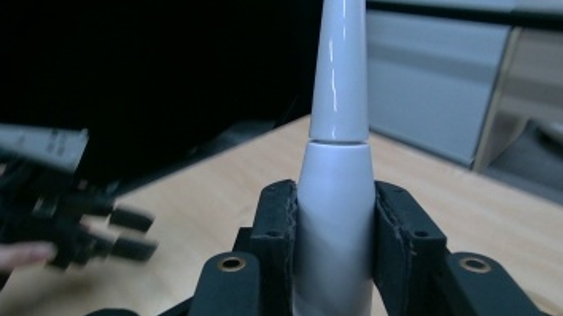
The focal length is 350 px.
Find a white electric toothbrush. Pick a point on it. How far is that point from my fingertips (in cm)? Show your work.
Where the fingertips would meet: pixel (328, 207), depth ≈ 11.2 cm
White electric toothbrush: pixel (336, 183), depth ≈ 8.9 cm
Forward = object depth - fingertip depth = 8.9 - 11.2 = -2.3 cm
Right of the fingertips ≈ 0.0 cm
Down from the fingertips ≈ -0.7 cm
Total distance = sqrt(forward^2 + right^2 + down^2) = sqrt((-2.3)^2 + 0.0^2 + (-0.7)^2) = 2.4 cm
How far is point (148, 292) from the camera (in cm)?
34.7
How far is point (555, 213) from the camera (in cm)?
42.2
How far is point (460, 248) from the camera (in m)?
0.381
